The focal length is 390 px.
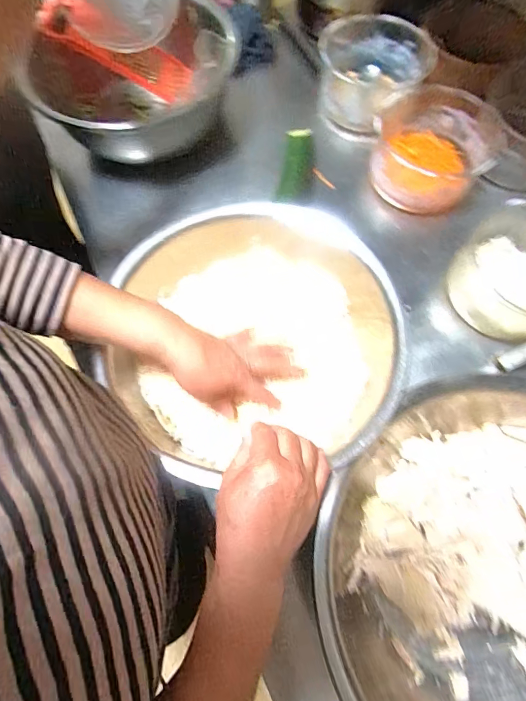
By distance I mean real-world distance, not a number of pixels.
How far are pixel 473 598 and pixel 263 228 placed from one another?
48.1 cm

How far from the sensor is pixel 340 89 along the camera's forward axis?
2.090ft

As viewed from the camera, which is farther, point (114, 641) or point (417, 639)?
point (417, 639)

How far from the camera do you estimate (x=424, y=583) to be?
411 millimetres

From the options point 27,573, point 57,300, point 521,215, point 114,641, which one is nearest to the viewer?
point 27,573

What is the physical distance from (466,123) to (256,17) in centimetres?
45.2

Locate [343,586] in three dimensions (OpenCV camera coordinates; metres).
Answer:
(0.086, 0.250, 0.410)

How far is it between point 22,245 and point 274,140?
19.43 inches

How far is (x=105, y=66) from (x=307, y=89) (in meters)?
0.352

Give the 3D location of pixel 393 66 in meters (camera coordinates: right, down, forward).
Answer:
(0.238, -0.518, 0.704)

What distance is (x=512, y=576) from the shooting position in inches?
15.78

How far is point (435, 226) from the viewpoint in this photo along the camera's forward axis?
60.5 cm

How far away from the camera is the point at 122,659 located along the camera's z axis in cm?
21.0

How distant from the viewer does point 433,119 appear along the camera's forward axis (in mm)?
632

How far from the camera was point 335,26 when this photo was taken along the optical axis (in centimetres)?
66.0

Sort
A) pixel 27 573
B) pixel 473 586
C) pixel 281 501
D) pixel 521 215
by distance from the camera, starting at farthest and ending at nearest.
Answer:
pixel 521 215
pixel 473 586
pixel 281 501
pixel 27 573

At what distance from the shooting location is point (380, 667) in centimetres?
38.5

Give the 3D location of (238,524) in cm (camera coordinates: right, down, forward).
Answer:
(-1.8, 13.0, 28.9)

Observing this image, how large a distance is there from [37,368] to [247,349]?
0.228m

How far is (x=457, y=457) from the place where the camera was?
46.4 cm

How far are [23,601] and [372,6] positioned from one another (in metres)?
0.937

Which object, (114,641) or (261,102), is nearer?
(114,641)

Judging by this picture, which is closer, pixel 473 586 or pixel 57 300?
pixel 57 300
